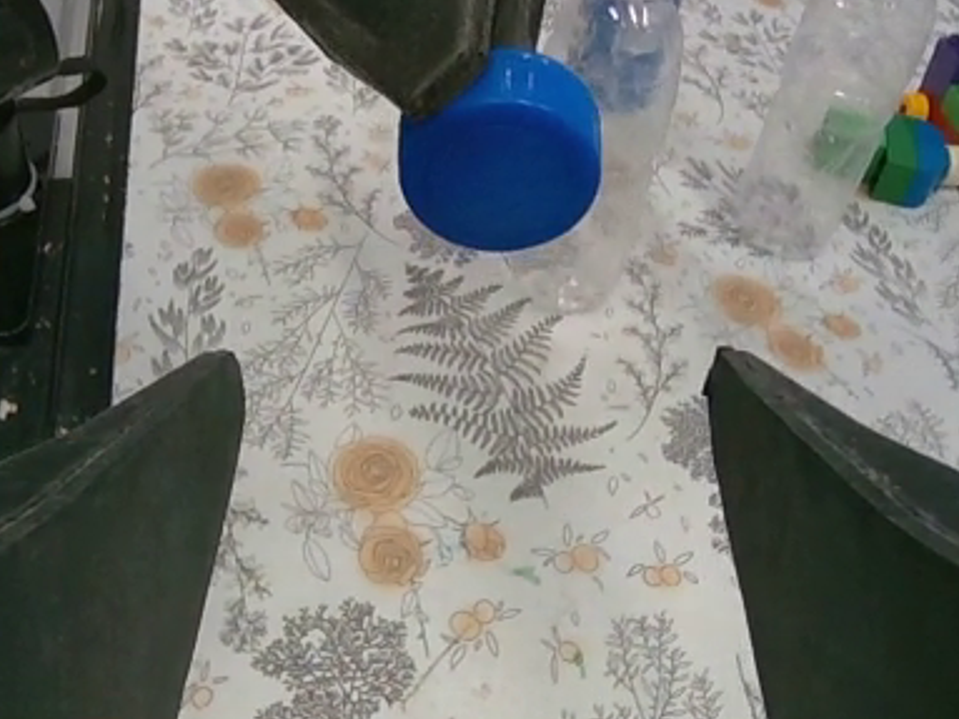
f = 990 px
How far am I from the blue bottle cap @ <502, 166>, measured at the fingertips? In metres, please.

About 0.033m straight-line.

